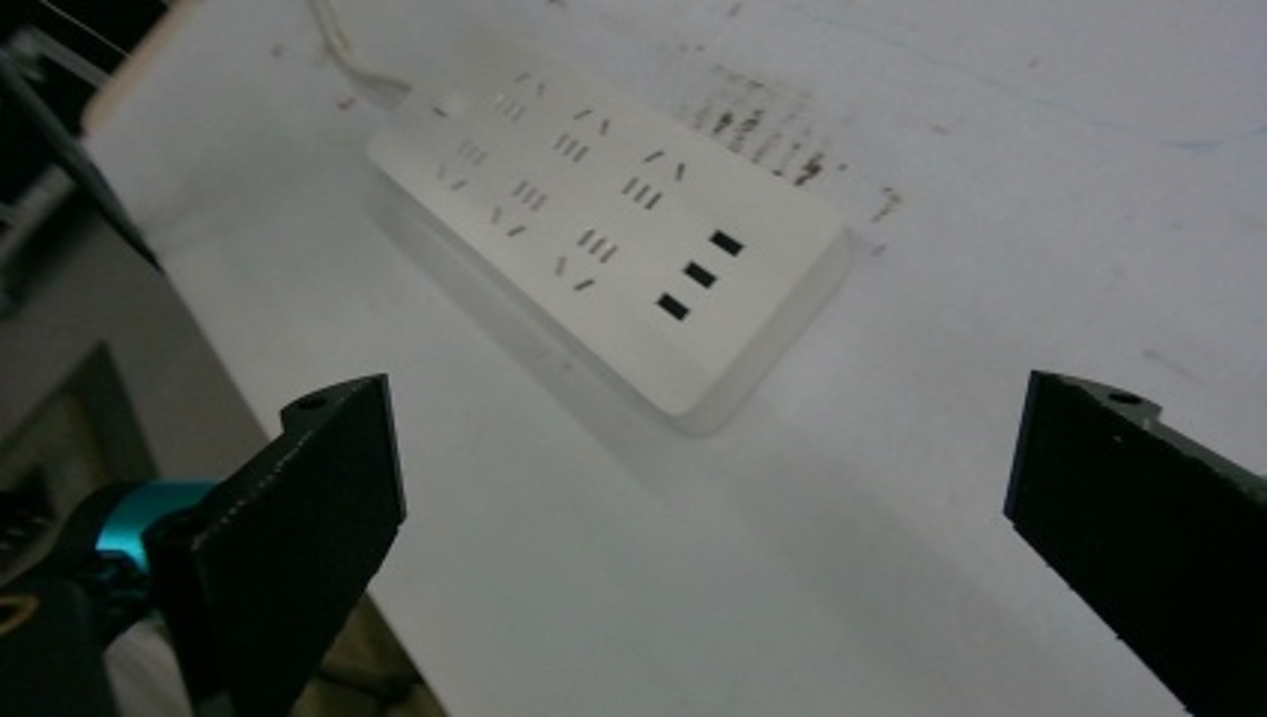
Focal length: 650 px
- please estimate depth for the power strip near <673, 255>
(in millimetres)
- 224 mm from the camera.
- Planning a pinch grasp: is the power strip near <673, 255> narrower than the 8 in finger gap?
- Yes.
